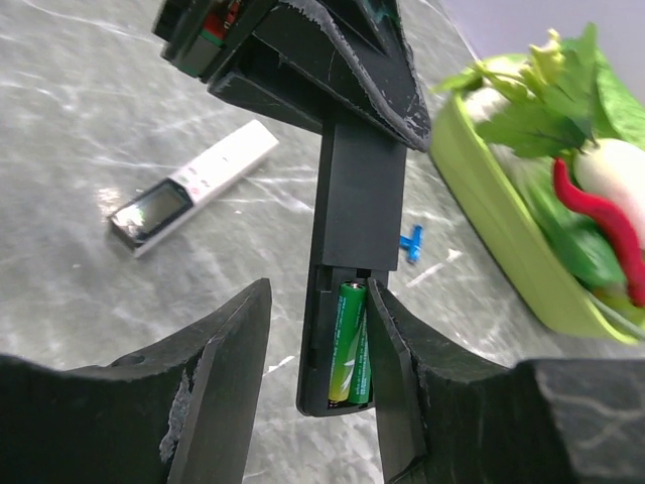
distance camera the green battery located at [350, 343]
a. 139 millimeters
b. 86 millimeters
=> a. 139 millimeters
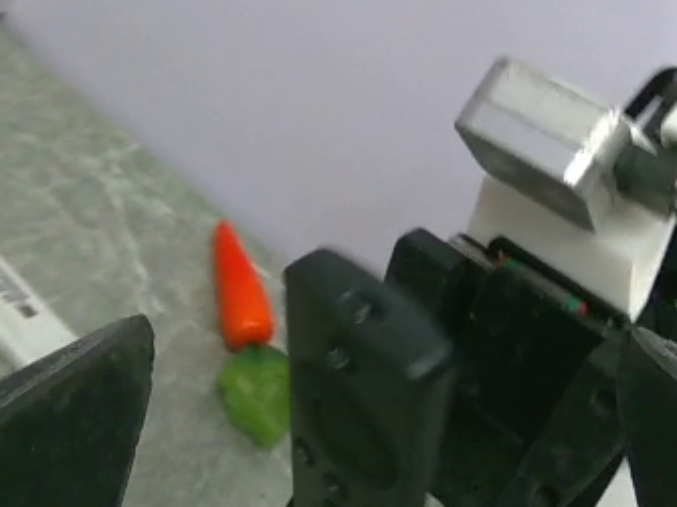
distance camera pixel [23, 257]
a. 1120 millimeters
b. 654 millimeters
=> b. 654 millimeters
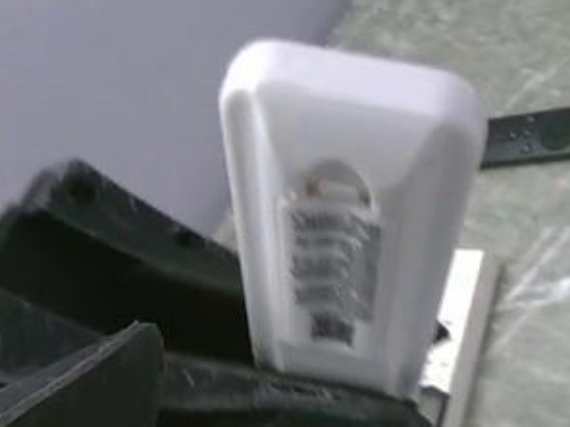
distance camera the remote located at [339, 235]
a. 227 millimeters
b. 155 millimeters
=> b. 155 millimeters
